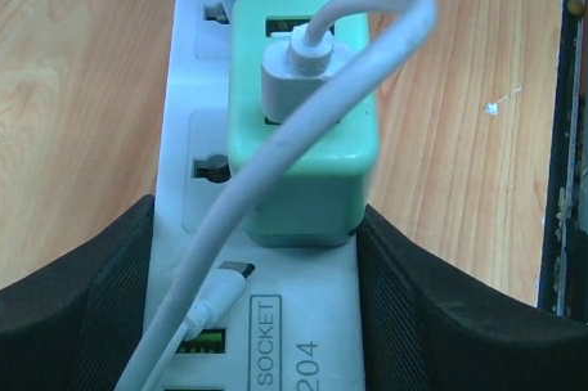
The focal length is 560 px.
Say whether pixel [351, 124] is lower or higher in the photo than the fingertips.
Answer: higher
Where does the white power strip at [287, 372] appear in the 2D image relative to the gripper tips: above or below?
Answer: below
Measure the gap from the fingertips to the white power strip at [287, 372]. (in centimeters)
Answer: 4.6 centimeters
